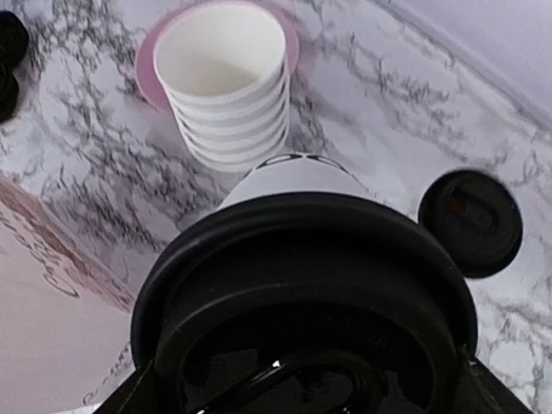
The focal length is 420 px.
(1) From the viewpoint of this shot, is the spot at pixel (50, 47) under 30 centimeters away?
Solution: no
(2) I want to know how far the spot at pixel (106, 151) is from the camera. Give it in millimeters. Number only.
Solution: 456
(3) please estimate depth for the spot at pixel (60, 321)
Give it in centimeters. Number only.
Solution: 21.2
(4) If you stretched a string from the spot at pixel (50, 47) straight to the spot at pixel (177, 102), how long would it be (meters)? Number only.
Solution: 0.411
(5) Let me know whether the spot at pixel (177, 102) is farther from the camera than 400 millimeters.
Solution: no
